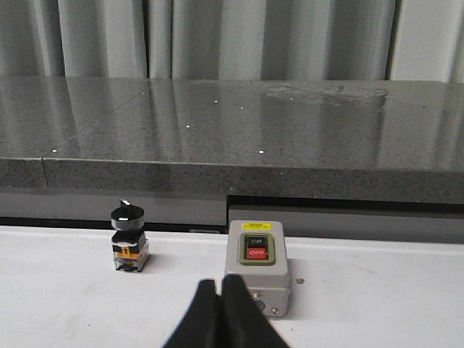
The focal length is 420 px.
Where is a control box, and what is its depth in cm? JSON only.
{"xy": [257, 251], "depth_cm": 40.0}
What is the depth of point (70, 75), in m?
1.099
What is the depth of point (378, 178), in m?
0.476
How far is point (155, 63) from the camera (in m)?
1.065
